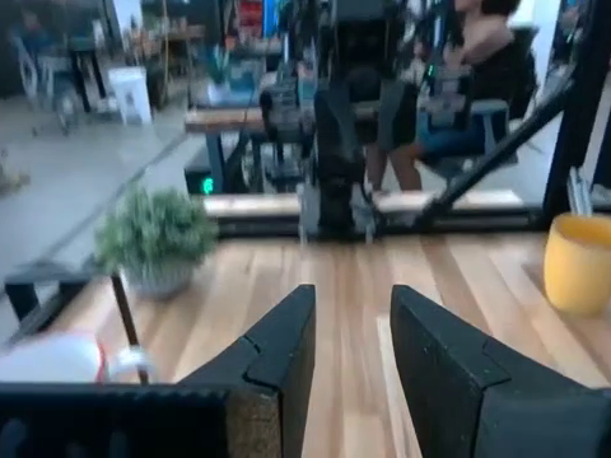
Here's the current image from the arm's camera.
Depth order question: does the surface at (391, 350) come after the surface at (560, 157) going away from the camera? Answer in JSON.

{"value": false}

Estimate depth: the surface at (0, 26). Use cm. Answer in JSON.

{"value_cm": 490.9}

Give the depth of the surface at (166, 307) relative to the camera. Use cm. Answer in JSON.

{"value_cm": 55.2}

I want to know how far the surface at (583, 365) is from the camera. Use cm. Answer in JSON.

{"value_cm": 41.5}

